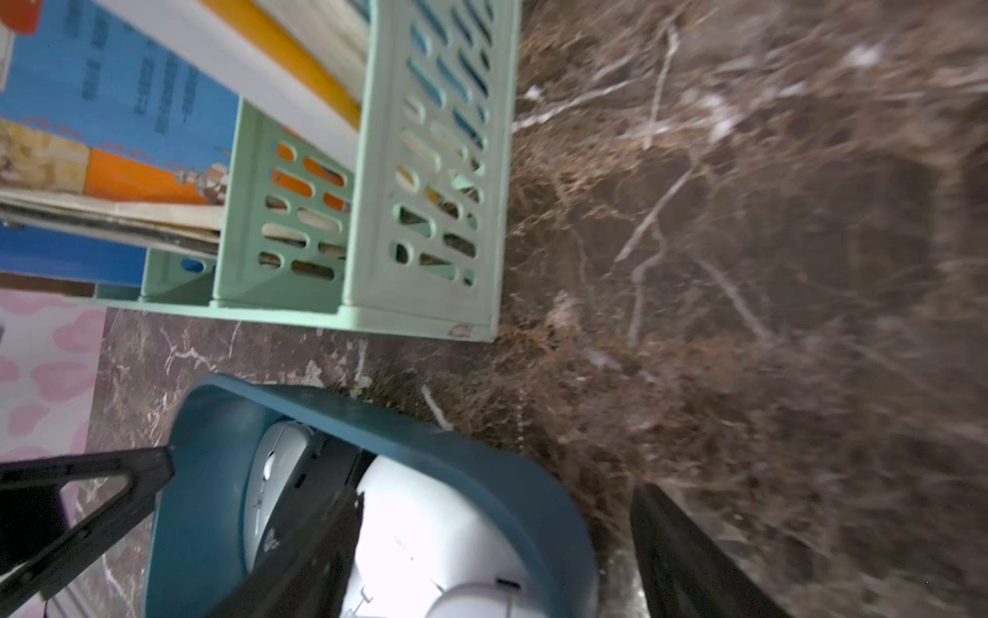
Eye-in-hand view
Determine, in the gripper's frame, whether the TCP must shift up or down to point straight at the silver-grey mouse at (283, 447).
down
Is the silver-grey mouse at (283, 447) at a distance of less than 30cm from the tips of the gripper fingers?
yep
